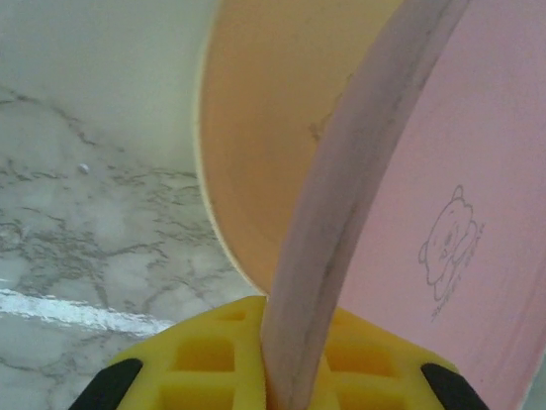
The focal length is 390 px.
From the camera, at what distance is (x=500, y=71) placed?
0.380 feet

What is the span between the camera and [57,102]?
0.405 feet

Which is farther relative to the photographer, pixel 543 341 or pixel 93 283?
pixel 543 341

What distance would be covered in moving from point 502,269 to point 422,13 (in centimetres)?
14.8

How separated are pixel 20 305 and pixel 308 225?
0.406 ft

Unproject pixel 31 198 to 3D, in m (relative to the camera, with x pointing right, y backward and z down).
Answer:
(-0.079, -0.126, -0.002)

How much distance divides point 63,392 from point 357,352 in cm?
13.4

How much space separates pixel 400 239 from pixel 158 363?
78mm

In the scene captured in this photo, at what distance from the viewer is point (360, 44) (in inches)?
7.34

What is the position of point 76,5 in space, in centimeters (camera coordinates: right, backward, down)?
(-6.1, -12.0, -6.2)

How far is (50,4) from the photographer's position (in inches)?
4.55

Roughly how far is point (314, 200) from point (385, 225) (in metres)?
0.06

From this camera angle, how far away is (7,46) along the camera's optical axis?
112 mm

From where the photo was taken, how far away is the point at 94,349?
15.3 cm

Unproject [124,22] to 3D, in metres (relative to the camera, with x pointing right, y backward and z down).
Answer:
(-0.050, -0.129, -0.061)

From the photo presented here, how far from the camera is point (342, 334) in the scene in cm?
7.3

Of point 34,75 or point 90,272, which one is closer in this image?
point 34,75

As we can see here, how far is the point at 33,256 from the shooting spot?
0.430ft

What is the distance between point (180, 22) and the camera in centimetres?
14.0

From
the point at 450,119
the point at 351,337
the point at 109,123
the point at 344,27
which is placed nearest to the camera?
the point at 351,337

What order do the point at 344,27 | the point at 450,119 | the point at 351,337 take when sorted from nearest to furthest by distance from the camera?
the point at 351,337 → the point at 450,119 → the point at 344,27

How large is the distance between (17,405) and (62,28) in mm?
132

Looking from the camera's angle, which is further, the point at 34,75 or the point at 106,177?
the point at 106,177
